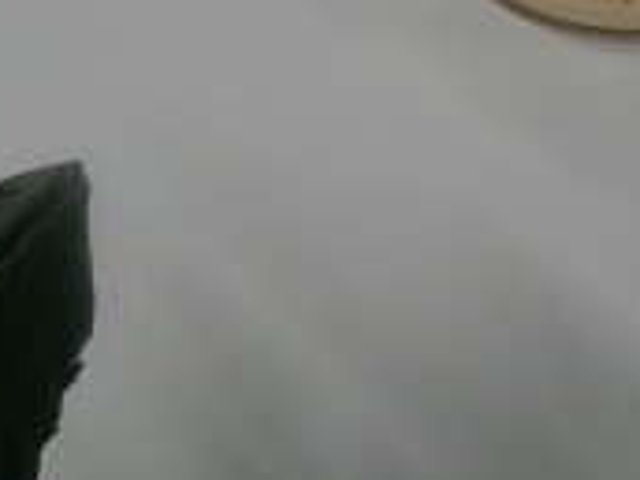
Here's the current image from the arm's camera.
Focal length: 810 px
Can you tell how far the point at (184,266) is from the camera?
Somewhere near 19.0 cm.
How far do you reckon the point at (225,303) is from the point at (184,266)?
About 1.4 cm.
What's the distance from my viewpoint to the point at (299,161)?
Depth: 20.8 cm.
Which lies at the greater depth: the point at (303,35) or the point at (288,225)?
The point at (303,35) is farther.
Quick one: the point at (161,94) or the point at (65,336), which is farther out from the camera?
My answer is the point at (161,94).
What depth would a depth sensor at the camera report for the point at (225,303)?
Roughly 18.6 cm.
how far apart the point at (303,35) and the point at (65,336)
It's about 16.3 cm.
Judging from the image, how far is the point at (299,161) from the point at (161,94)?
I'd say 4.4 cm.
